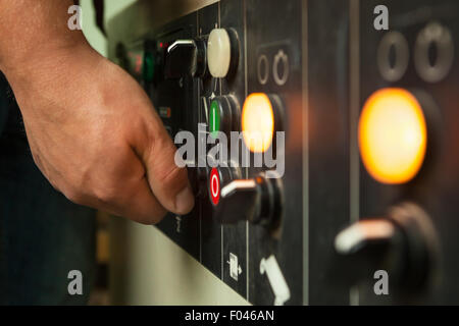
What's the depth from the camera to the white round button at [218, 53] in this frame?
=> 17.4 in.
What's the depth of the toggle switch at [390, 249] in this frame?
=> 11.2 in.
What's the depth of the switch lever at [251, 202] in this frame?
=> 15.0 in.
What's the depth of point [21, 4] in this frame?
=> 19.1 in.
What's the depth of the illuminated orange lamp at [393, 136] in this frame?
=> 11.2 in.
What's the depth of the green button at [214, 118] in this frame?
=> 17.7 in.
